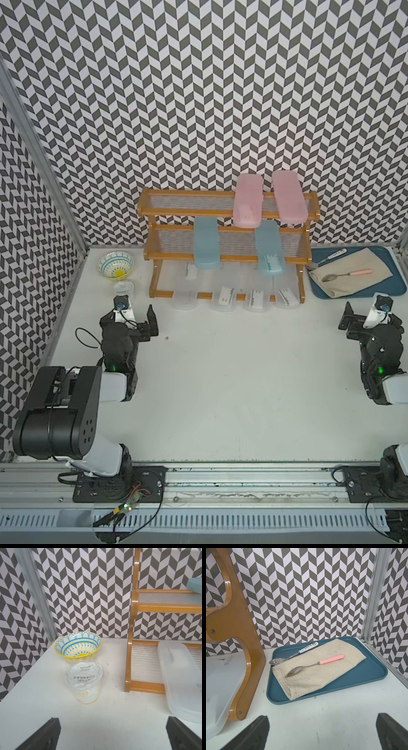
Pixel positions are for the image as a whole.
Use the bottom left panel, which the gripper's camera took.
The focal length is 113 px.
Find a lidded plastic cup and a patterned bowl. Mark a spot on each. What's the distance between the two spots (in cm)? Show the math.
Lidded plastic cup: at (83, 686), depth ≈ 19.6 cm
Patterned bowl: at (78, 645), depth ≈ 38.4 cm
Gap across the image ≈ 9.6 cm
Depth gap = 38.4 - 19.6 = 18.8 cm
Distance = √(gap across the image² + depth gap²) = √(9.6² + 18.8²) = 21.1 cm
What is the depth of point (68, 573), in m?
0.380
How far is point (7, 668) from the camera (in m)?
0.323
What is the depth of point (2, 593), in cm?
30.3
